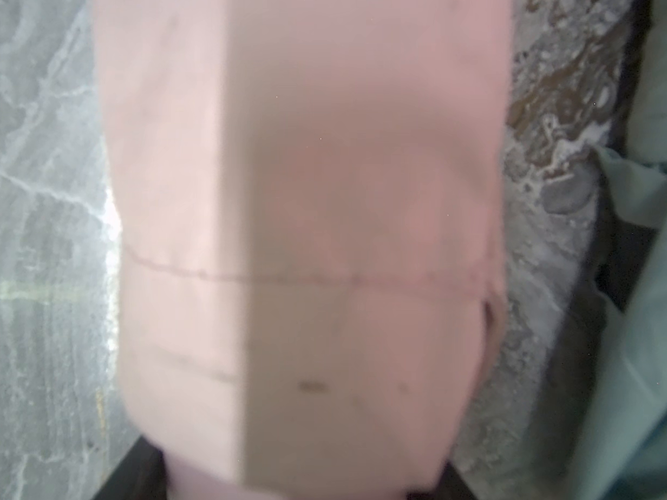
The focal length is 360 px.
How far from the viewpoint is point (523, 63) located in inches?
3.90

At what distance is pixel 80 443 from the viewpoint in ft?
0.302

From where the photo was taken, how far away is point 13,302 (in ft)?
0.266

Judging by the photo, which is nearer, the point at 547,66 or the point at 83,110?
the point at 83,110

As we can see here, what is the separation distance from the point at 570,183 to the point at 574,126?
1.4 cm

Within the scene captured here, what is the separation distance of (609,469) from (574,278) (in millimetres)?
46

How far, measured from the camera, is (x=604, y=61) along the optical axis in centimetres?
10.4

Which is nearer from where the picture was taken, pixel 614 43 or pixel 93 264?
pixel 93 264

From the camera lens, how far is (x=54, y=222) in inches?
3.14

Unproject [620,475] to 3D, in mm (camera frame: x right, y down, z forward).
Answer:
(58, 43, 89)

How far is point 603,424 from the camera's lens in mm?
88

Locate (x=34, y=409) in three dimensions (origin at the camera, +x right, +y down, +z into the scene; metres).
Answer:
(-0.078, 0.039, 0.087)

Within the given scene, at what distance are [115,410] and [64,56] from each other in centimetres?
8.4

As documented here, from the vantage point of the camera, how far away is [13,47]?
0.231ft

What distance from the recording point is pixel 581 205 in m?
0.111

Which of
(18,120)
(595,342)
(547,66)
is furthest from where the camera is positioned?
(595,342)

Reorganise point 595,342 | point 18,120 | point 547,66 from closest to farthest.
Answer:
point 18,120
point 547,66
point 595,342

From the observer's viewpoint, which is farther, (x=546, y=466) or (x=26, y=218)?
(x=546, y=466)

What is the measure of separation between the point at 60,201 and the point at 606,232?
146 mm

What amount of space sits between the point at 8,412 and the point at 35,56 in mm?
84

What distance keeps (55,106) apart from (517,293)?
0.128 m

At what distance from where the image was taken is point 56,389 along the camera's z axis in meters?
0.088

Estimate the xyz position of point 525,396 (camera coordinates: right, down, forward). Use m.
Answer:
(0.055, 0.039, 0.120)
